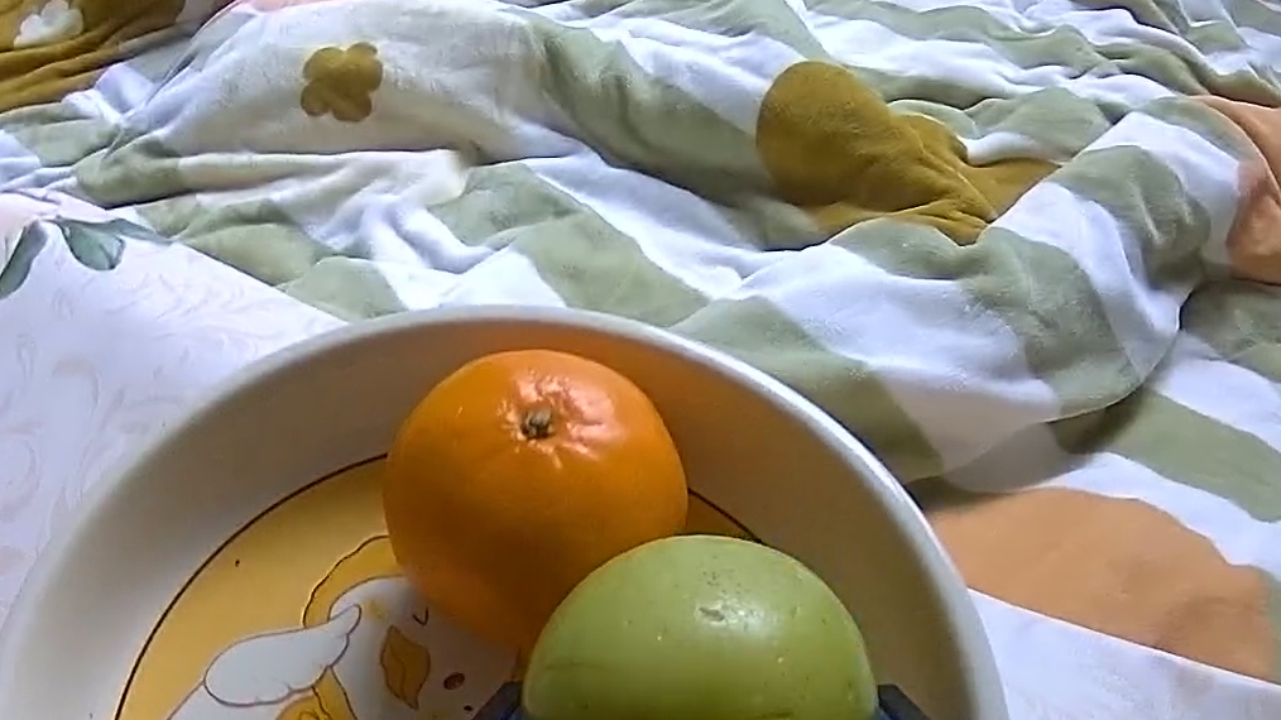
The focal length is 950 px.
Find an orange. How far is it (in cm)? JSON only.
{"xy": [537, 490], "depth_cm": 16.1}
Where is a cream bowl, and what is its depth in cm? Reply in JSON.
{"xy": [51, 614], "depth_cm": 16.2}
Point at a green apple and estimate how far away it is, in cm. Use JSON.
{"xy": [701, 702], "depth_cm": 11.0}
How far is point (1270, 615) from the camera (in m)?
0.351
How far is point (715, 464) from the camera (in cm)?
20.0
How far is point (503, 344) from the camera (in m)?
0.203
